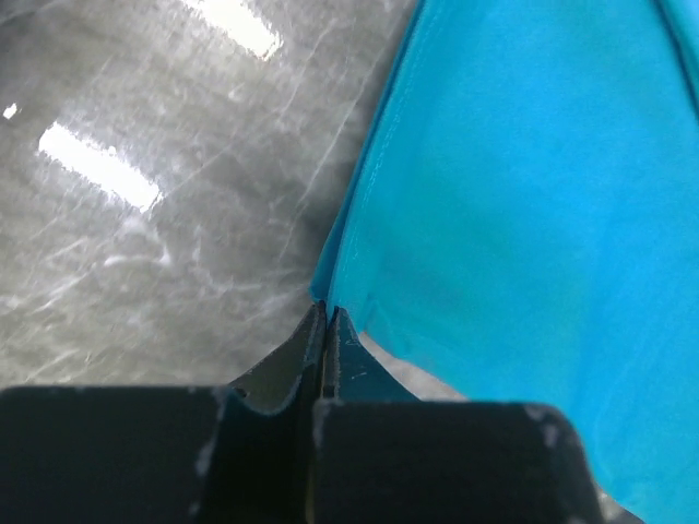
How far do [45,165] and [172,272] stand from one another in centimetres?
5.7

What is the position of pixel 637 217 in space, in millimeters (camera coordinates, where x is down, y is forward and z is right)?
(-25, 225, 154)

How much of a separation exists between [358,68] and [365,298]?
0.10m

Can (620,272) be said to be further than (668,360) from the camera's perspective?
No

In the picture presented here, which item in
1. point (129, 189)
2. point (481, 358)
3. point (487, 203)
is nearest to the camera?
point (129, 189)

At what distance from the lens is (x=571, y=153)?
0.20 meters

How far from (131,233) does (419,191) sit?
119 millimetres

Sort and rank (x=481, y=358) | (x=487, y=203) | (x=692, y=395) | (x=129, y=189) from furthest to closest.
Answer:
(x=692, y=395)
(x=481, y=358)
(x=487, y=203)
(x=129, y=189)

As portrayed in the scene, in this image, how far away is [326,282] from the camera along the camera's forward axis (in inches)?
7.51

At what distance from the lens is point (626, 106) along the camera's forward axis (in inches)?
7.95

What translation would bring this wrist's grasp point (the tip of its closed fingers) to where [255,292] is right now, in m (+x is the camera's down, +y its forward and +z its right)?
(-0.006, 0.036, -0.034)

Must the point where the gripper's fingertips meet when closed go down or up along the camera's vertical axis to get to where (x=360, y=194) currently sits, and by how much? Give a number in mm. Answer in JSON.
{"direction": "up", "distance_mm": 47}

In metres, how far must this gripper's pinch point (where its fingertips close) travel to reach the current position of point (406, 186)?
0.07

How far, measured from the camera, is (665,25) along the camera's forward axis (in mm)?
193

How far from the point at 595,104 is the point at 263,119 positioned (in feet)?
0.50

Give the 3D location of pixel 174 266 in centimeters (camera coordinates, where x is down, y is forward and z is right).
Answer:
(0.1, 17.3, -7.0)

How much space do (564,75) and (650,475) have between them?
274mm

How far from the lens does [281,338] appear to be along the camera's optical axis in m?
0.20

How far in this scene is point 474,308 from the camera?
215 millimetres

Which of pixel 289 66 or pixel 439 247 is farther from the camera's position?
pixel 439 247

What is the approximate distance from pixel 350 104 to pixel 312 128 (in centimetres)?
1.8

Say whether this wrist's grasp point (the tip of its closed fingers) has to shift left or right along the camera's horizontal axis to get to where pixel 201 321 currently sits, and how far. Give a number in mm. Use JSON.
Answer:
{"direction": "left", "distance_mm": 57}

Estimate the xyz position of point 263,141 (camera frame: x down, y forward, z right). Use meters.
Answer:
(-0.048, 0.165, -0.033)

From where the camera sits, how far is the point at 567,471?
3.0 cm

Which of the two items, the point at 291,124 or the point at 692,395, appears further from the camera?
the point at 692,395

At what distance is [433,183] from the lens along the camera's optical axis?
189 millimetres

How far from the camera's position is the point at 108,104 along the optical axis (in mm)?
147
